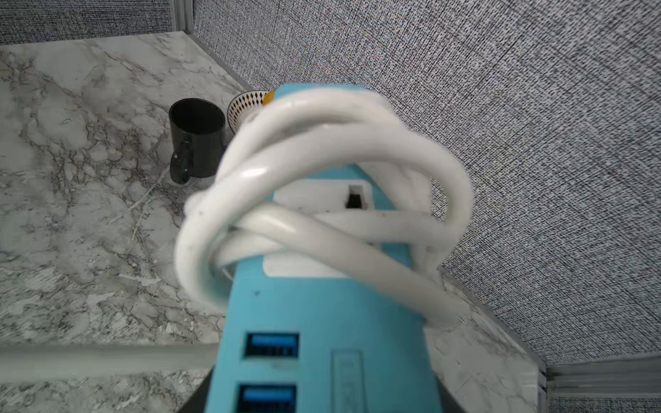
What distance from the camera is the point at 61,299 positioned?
27.4cm

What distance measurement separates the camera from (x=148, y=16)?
23.24 inches

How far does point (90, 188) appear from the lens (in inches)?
13.84

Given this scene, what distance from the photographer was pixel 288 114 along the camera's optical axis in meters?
0.062

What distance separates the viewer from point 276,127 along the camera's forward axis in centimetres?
6.3

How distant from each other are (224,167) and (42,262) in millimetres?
401

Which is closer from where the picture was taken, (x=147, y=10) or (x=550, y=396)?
(x=550, y=396)

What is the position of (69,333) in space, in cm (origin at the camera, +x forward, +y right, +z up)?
(26.3, -29.8, -13.6)

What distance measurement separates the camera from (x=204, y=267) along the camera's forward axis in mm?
66

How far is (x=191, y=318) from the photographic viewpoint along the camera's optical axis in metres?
0.318

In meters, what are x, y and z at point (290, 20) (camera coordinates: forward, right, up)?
(0.493, -0.085, 0.368)

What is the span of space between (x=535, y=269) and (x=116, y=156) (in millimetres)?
731

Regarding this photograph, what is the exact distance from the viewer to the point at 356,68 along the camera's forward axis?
452 millimetres

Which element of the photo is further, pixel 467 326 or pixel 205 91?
pixel 205 91

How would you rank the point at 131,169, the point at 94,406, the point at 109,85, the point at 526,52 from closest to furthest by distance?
the point at 94,406
the point at 526,52
the point at 131,169
the point at 109,85

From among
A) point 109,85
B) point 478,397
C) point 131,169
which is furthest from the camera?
point 109,85

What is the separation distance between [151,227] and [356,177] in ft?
1.316

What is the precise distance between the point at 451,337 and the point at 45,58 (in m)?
0.945

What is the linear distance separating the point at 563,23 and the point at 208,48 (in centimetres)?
76.6

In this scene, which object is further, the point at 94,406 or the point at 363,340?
the point at 94,406

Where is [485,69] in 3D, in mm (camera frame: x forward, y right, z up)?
(343, 220, 182)

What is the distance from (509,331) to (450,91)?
43.4 centimetres

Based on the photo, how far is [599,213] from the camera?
335mm
